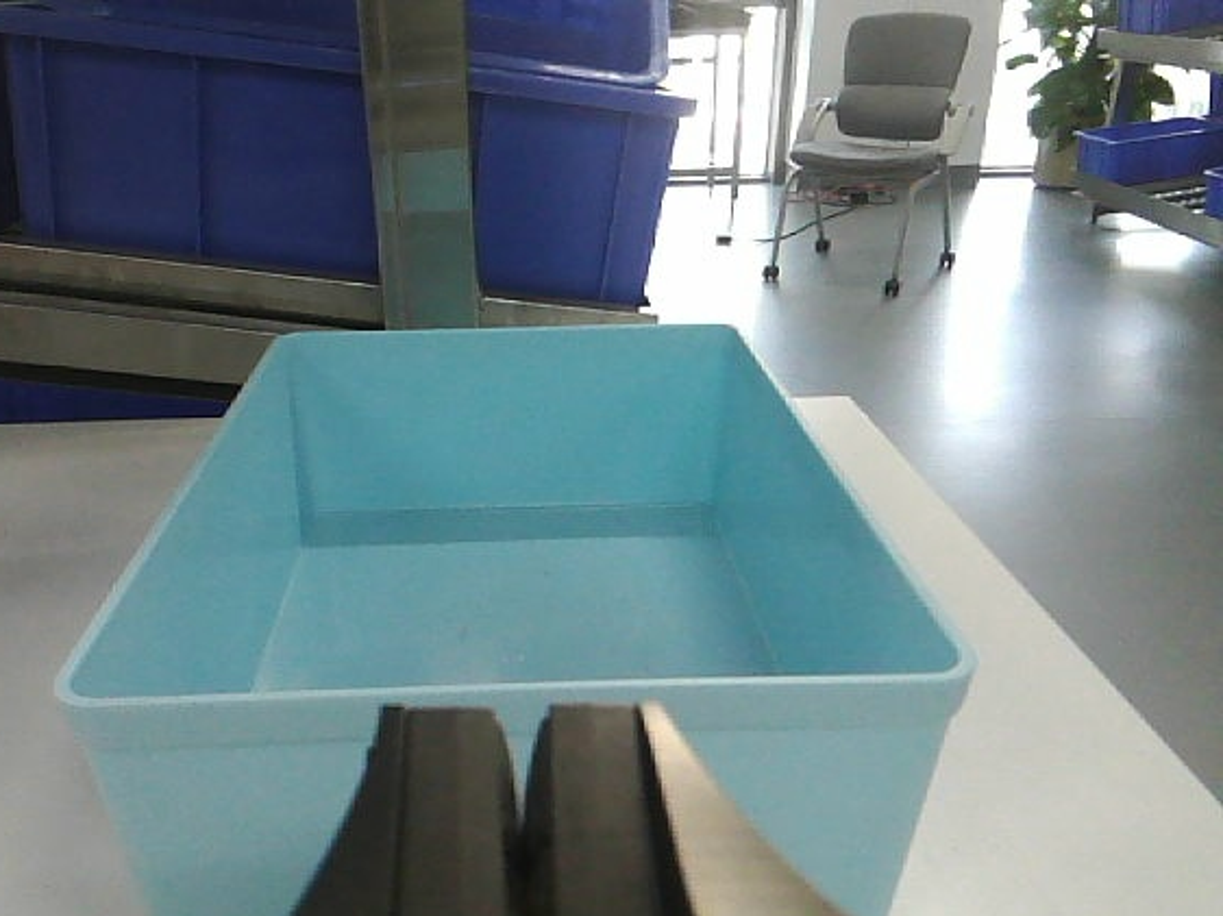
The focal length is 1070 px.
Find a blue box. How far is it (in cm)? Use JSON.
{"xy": [514, 523], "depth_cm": 58.1}
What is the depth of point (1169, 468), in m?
2.430
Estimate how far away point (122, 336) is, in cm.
73.2
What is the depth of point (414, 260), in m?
0.718
